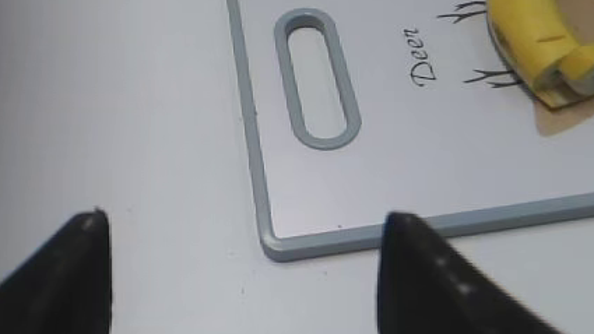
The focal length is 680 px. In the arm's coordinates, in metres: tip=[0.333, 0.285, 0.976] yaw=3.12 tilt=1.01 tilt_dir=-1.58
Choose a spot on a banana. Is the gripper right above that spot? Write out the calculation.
Banana: at (534, 4)
Where the gripper would land: below the image
Gap right in the image ≈ 0.166 m
Gap up in the image ≈ 0.230 m
Image right, in the arm's axes = (cos(yaw), sin(yaw)) = (cos(3.12), sin(3.12)) = (-1.000, 0.022)
Image up, in the arm's axes = (-sin(yaw), cos(yaw)) = (-0.022, -1.000)
Move = gap right × image right + gap up × image up = 0.166 × (-1.000, 0.022) + 0.230 × (-0.022, -1.000) = (-0.171, -0.226) m
Goal = tip + move = (0.333, 0.285) + (-0.171, -0.226) = (0.162, 0.059) m
Length of the move = √((-0.171)² + (-0.226)²) = 0.283 m
Lined up (within 0.02 m)? 0.283 ≥ 0.02, so no
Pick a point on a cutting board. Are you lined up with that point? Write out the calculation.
Cutting board: at (394, 172)
Where the gripper would land: below the image
Gap right in the image ≈ 0.081 m
Gap up in the image ≈ 0.139 m
Image right, in the arm's axes = (cos(yaw), sin(yaw)) = (cos(3.12), sin(3.12)) = (-1.000, 0.022)
Image up, in the arm's axes = (-sin(yaw), cos(yaw)) = (-0.022, -1.000)
Move = gap right × image right + gap up × image up = 0.081 × (-1.000, 0.022) + 0.139 × (-0.022, -1.000) = (-0.084, -0.137) m
Goal = tip + move = (0.333, 0.285) + (-0.084, -0.137) = (0.249, 0.148) m
Length of the move = √((-0.084)² + (-0.137)²) = 0.161 m
Lined up (within 0.02 m)? 0.161 ≥ 0.02, so no
